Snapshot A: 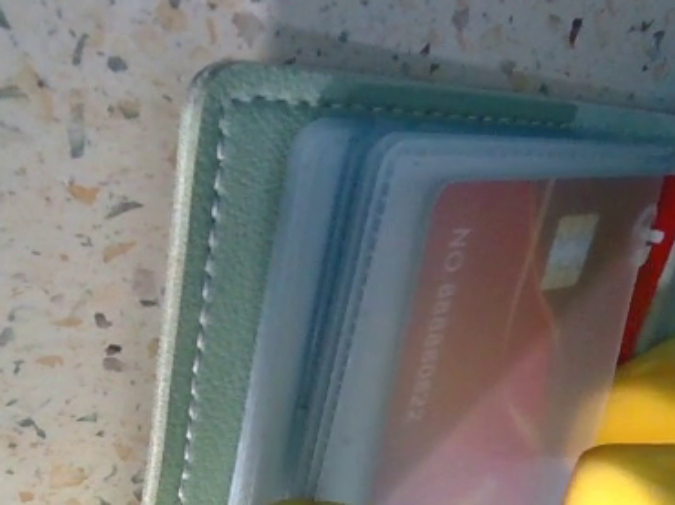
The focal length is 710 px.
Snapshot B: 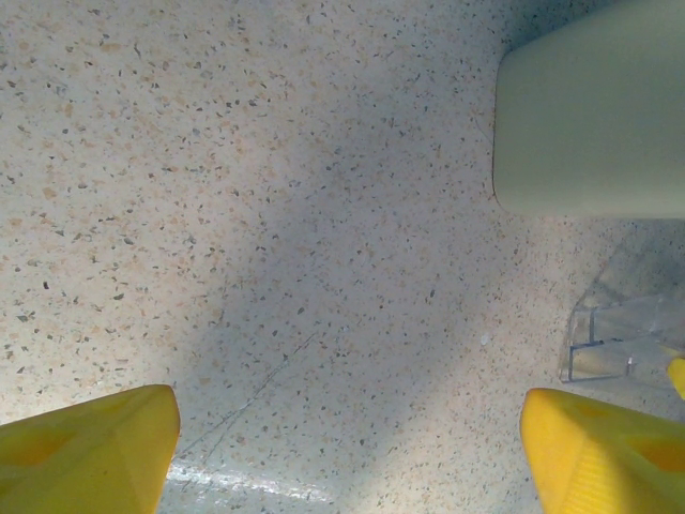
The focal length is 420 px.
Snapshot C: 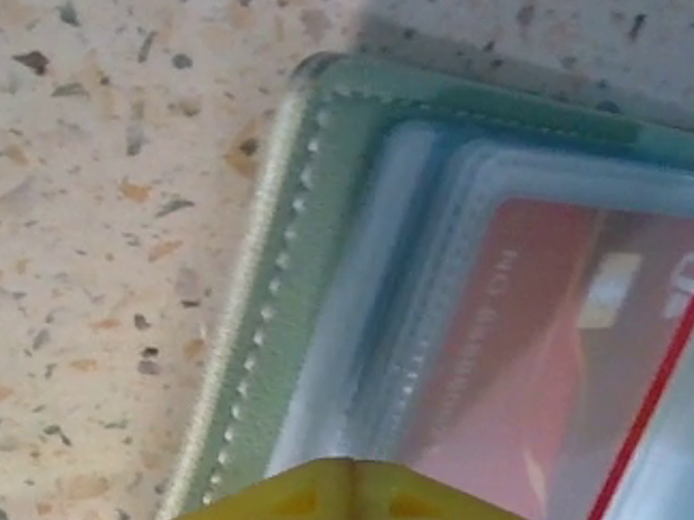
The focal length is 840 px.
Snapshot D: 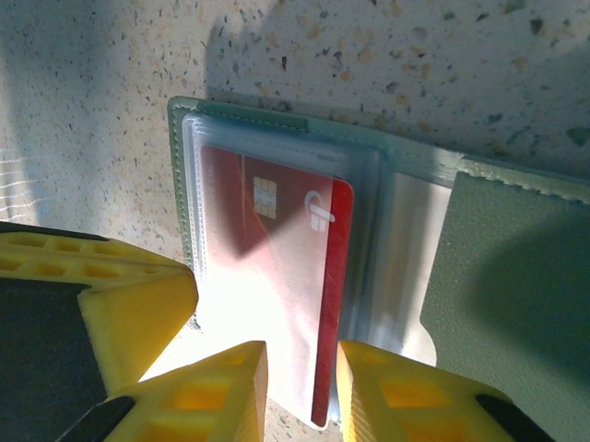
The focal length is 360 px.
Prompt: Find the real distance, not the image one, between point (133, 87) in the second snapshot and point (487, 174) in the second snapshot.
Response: 22.6 cm

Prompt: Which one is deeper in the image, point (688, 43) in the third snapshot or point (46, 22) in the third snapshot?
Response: Point (688, 43) in the third snapshot

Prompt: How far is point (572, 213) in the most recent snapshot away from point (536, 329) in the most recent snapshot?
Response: 2.5 cm

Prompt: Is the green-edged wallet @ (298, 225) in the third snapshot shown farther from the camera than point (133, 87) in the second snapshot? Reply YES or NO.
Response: NO

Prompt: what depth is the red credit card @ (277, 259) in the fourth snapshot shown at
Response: 10.6 cm

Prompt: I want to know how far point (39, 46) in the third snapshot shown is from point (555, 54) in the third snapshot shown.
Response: 6.2 cm

